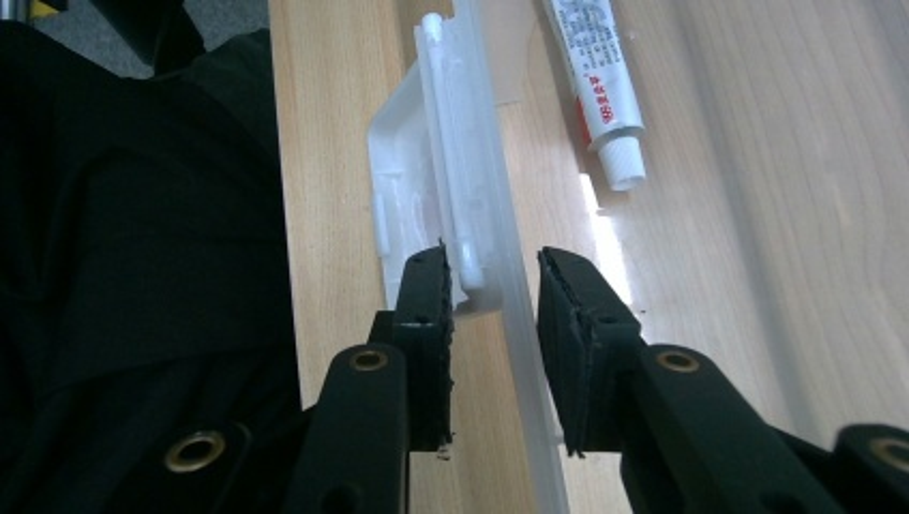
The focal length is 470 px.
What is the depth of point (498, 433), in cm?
17.5
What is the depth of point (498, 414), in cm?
17.7
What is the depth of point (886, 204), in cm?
17.6
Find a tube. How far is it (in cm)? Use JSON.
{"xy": [601, 112], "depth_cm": 17.3}
